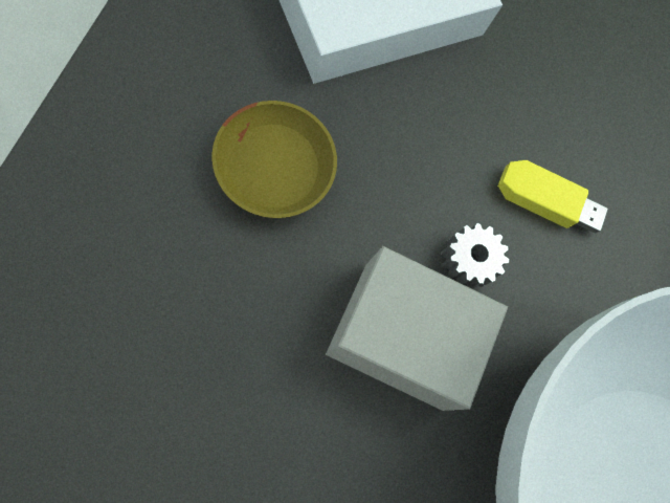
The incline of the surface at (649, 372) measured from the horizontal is 35°.
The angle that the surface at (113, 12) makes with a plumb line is 90°.
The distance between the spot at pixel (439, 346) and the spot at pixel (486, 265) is 5.0 cm.
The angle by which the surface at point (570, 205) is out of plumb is 90°.
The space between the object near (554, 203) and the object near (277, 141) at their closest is 7.6 cm.
